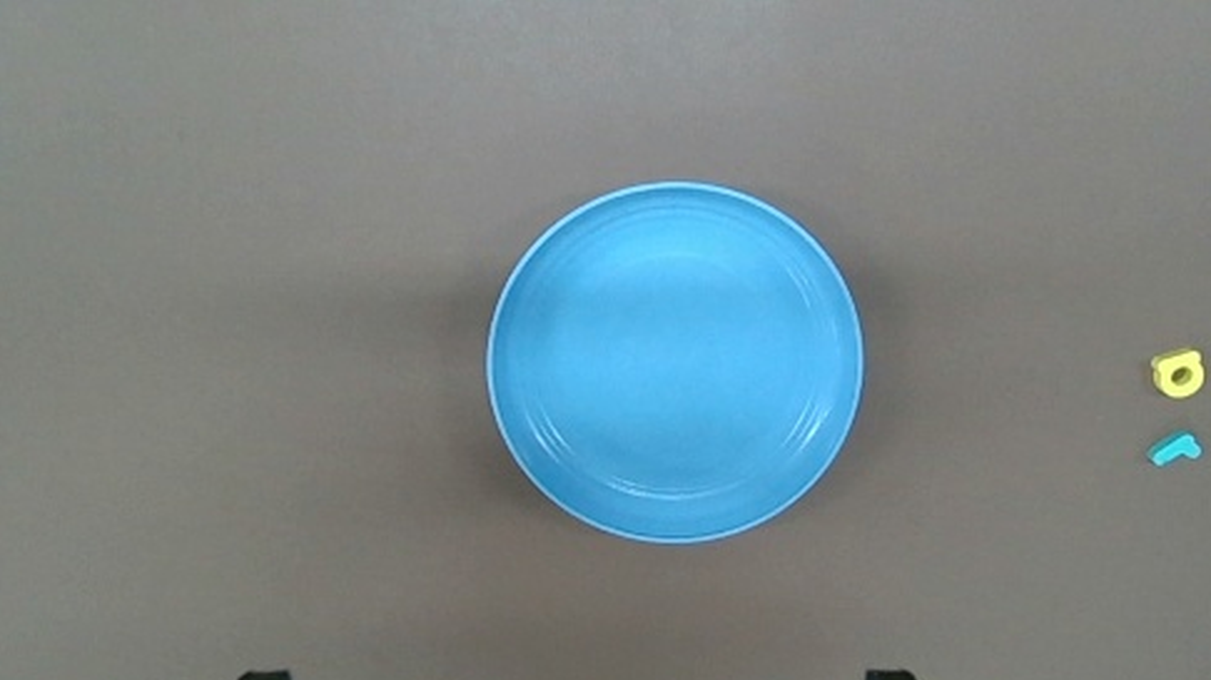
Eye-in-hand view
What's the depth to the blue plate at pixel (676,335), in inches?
20.7in
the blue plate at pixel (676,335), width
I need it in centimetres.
19.7cm
